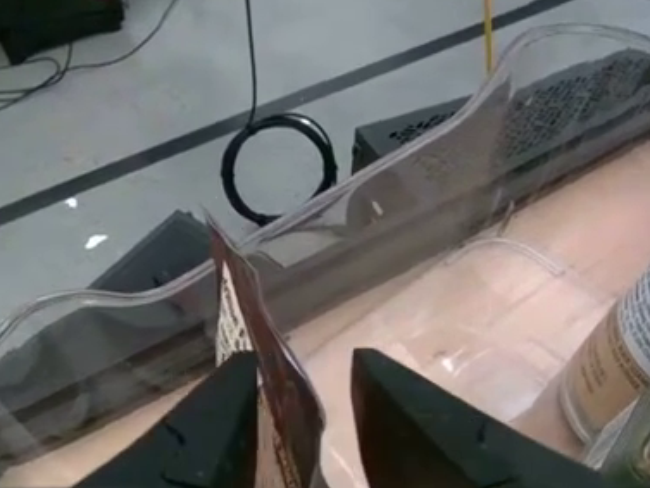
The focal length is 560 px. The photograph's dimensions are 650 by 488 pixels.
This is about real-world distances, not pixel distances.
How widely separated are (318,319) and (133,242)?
1.183 metres

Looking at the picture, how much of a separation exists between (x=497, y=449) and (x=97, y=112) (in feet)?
5.995

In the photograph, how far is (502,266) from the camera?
0.942 feet

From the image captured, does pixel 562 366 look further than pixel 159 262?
No

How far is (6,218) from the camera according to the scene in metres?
1.377

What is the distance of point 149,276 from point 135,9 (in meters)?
1.775

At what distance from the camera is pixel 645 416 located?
154 mm

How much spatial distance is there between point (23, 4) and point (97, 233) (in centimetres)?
98.2

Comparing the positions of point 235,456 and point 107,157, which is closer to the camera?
point 235,456

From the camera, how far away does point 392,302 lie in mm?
269

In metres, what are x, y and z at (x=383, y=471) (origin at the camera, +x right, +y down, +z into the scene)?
(0.009, 0.035, 0.087)

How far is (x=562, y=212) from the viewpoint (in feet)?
1.030

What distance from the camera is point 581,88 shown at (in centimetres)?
27.6

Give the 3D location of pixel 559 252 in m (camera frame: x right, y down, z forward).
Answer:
(0.115, 0.005, 0.295)

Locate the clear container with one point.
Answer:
(433, 159)

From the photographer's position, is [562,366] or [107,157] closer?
[562,366]

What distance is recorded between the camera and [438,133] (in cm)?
23.4

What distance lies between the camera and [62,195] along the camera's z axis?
1.439 m
